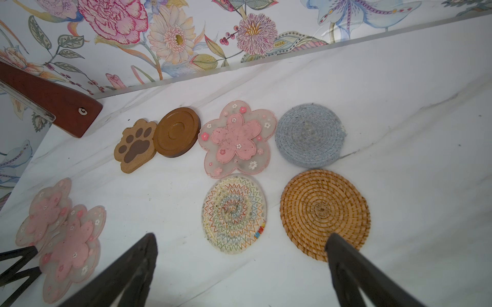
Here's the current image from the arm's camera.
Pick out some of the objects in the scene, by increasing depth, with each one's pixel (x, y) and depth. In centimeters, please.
1. brown woven wicker coaster: [315, 204]; 23.3 cm
2. multicolored woven coaster: [233, 216]; 25.9 cm
3. gray woven coaster: [309, 135]; 27.3 cm
4. pink flower coaster: [237, 139]; 31.8 cm
5. pink flower coaster: [71, 256]; 32.6 cm
6. round brown wooden coaster: [177, 131]; 36.5 cm
7. paw print coaster: [136, 147]; 38.6 cm
8. pink flower coaster: [50, 207]; 40.0 cm
9. brown wooden knife handle: [74, 111]; 45.8 cm

